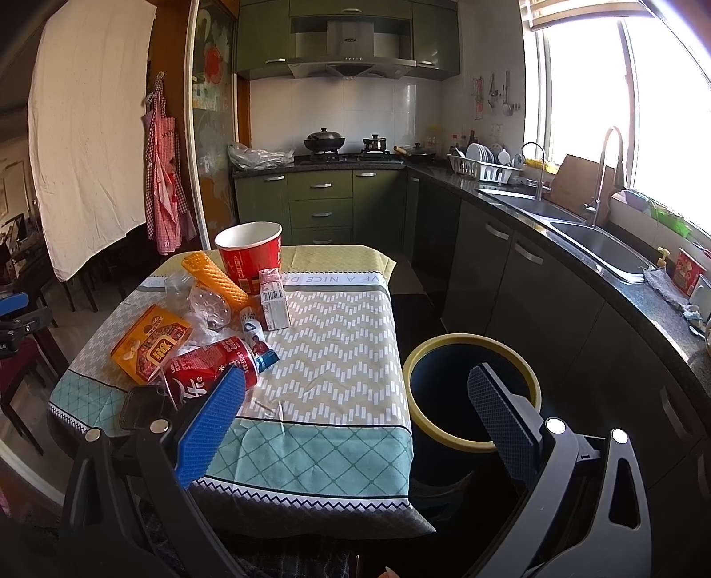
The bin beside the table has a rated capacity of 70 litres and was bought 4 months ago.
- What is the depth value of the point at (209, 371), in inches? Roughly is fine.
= 10
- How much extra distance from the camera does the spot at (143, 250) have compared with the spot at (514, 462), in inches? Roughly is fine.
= 51
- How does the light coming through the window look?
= Very bright and overexposed
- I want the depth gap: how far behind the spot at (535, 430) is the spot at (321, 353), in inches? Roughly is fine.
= 12
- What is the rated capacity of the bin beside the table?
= The bin's rated capacity is 70 litres.
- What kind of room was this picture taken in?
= It was taken in a kitchen.
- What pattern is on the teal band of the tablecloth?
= The teal band has a crisscross diamond pattern of thin lines.
